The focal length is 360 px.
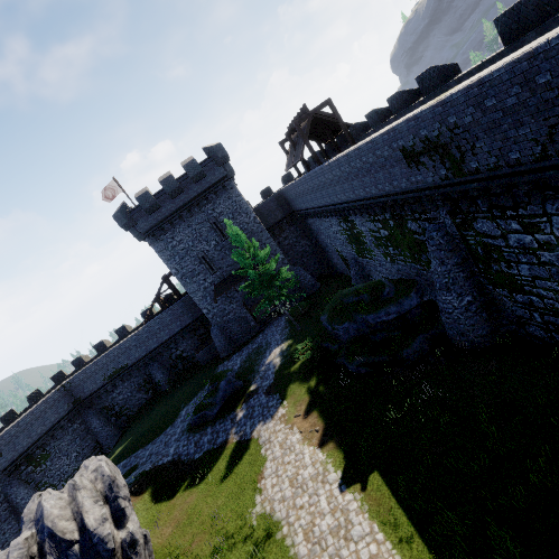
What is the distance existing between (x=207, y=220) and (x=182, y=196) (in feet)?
10.2

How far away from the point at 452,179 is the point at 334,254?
24.3m

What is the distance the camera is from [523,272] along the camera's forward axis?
12.5 m

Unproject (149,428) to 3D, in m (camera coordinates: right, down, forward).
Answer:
(-11.31, 12.98, 31.22)

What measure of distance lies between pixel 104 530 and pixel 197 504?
650 centimetres

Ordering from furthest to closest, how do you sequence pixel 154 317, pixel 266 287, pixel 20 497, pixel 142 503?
pixel 154 317
pixel 20 497
pixel 266 287
pixel 142 503

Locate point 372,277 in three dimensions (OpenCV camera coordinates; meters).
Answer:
(7.65, -0.19, 29.30)

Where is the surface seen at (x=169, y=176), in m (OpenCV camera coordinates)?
(-9.81, -9.22, 32.62)

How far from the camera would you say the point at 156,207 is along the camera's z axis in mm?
32994

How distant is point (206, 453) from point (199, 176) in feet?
76.1

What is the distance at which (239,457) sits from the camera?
778 inches

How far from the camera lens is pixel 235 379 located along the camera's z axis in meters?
29.4

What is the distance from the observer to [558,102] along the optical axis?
745 centimetres

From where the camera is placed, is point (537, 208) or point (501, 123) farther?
point (537, 208)

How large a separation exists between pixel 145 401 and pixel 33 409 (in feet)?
33.6

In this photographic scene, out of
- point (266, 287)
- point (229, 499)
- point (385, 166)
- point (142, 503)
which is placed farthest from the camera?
point (266, 287)

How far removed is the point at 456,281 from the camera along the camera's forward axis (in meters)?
15.4

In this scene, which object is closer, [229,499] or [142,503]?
[229,499]

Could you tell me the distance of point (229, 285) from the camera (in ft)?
116

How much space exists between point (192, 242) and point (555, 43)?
102 feet

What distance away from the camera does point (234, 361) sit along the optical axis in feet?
108

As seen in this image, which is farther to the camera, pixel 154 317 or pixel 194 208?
pixel 154 317

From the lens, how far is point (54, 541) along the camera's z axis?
39.1 feet
